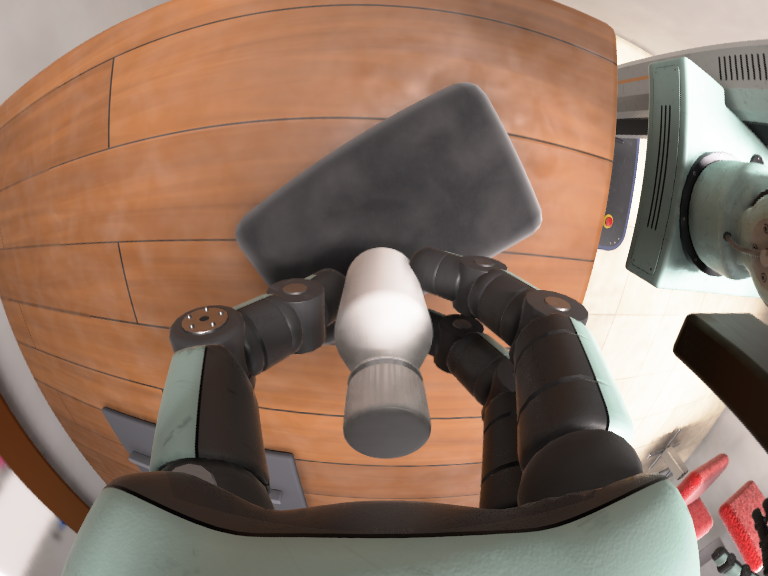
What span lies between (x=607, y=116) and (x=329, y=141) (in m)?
0.25

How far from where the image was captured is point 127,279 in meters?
0.26

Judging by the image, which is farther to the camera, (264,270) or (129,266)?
(129,266)

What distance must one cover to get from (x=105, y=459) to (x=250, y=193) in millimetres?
755

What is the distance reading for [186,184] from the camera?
0.739 feet

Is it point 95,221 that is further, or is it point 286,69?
point 95,221

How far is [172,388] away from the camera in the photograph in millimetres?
63

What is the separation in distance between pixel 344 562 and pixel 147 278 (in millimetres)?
344

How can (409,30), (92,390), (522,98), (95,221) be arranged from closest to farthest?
1. (409,30)
2. (522,98)
3. (95,221)
4. (92,390)

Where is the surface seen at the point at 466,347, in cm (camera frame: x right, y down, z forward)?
(3.5, 2.5, 12.5)

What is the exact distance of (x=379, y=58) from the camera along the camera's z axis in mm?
191

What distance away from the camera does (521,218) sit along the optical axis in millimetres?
207

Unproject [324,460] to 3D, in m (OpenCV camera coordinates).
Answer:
(-0.080, 0.231, 0.366)

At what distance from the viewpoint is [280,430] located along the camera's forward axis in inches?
13.48

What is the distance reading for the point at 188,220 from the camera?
0.24m

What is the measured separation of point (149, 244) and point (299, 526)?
321 mm

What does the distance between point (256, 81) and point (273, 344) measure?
0.703 feet

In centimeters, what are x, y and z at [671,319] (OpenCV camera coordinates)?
(174.2, 19.1, 130.2)

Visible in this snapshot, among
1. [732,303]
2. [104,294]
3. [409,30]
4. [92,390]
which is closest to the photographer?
[409,30]

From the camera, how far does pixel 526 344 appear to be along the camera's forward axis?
7.9cm

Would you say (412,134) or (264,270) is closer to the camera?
(412,134)

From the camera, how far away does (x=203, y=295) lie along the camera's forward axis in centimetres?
26.8

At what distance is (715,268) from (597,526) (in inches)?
16.94
